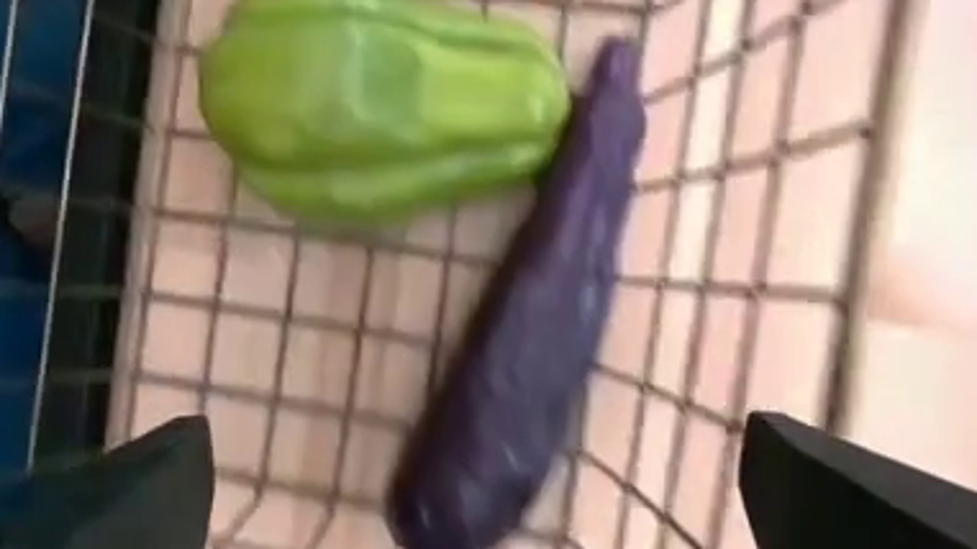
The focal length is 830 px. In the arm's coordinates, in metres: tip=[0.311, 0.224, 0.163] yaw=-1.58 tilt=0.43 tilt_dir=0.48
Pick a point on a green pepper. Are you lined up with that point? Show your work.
Green pepper: pixel (383, 98)
Spot straight below the gripper: (526, 388)
Gap right in the image ≈ -0.037 m
Gap up in the image ≈ 0.077 m
Image right, in the arm's axes = (cos(yaw), sin(yaw)) = (cos(-1.58), sin(-1.58)) = (-0.009, -1.000)
Image up, in the arm's axes = (-sin(yaw), cos(yaw)) = (1.000, -0.009)
Move = gap right × image right + gap up × image up = -0.037 × (-0.009, -1.000) + 0.077 × (1.000, -0.009) = (0.077, 0.036) m
New position = tip + move = (0.311, 0.224) + (0.077, 0.036) = (0.388, 0.260) m
Distance to move = √(0.077² + 0.036²) = 0.085 m
Lined up (within 0.02 m)? 0.085 ≥ 0.02, so no
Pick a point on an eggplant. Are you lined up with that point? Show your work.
Eggplant: pixel (491, 429)
Spot straight below the gripper: (526, 388)
Gap right in the image ≈ -0.010 m
Gap up in the image ≈ -0.011 m
Image right, in the arm's axes = (cos(yaw), sin(yaw)) = (cos(-1.58), sin(-1.58)) = (-0.009, -1.000)
Image up, in the arm's axes = (-sin(yaw), cos(yaw)) = (1.000, -0.009)
Move = gap right × image right + gap up × image up = -0.010 × (-0.009, -1.000) + (-0.011) × (1.000, -0.009) = (-0.011, 0.010) m
New position = tip + move = (0.311, 0.224) + (-0.011, 0.010) = (0.300, 0.234) m
Distance to move = √((-0.011)² + 0.010²) = 0.015 m
Lined up (within 0.02 m)? 0.015 < 0.02, so yes
